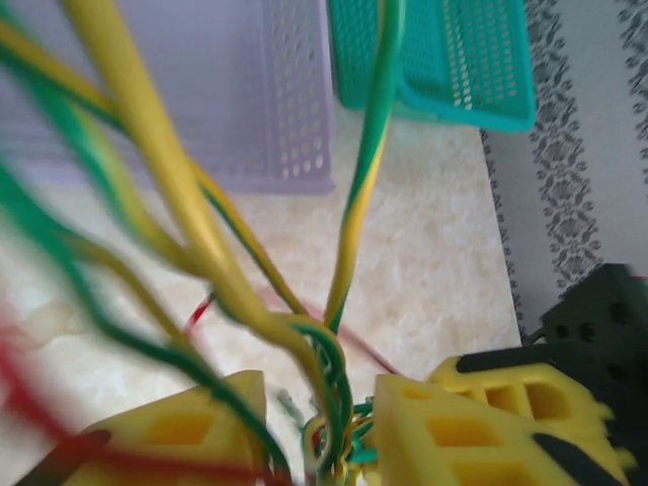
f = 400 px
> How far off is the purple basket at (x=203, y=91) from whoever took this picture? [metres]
0.332
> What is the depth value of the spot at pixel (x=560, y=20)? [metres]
0.557
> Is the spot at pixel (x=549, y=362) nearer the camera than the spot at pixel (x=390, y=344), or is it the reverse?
spot at pixel (x=549, y=362)
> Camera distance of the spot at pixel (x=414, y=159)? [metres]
0.501
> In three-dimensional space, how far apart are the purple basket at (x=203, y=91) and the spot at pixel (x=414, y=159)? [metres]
0.276
